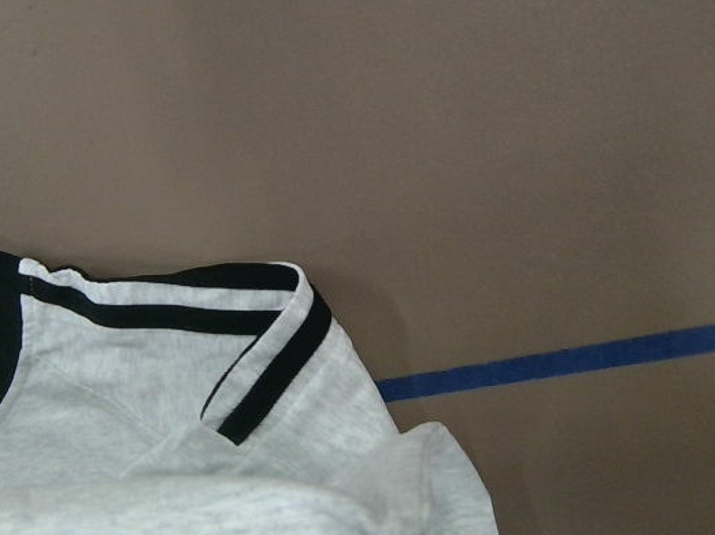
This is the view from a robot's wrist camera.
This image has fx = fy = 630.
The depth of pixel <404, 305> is 25.8 centimetres.
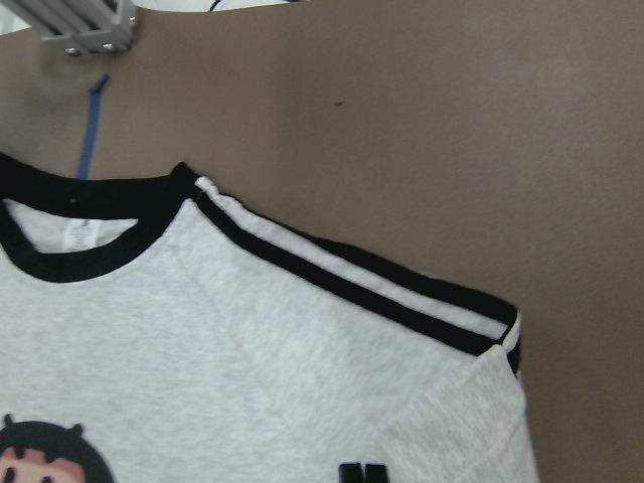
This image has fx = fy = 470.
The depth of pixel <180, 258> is 29.8 centimetres.
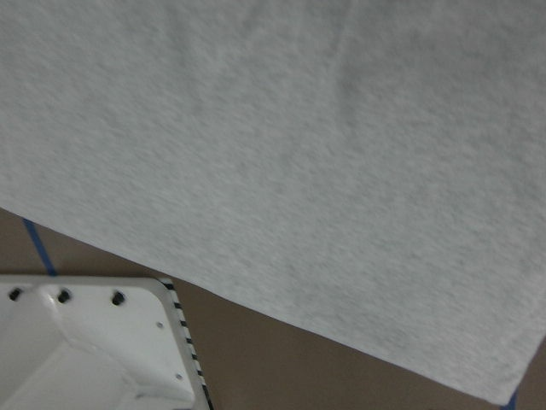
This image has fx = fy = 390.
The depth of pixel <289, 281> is 29.8 centimetres.
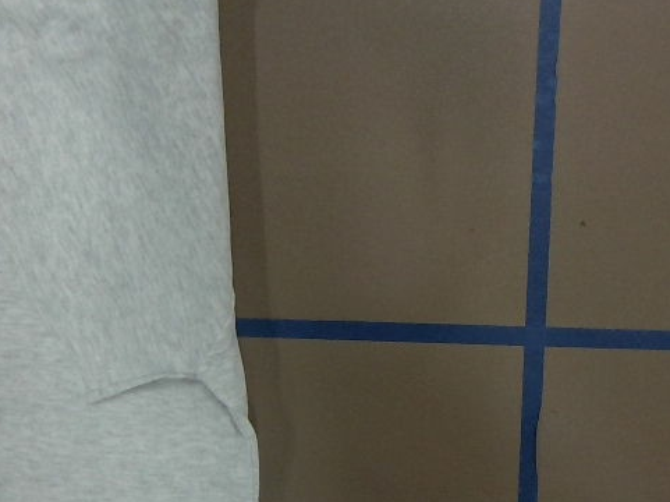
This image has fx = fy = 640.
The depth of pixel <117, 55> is 31.9 centimetres.
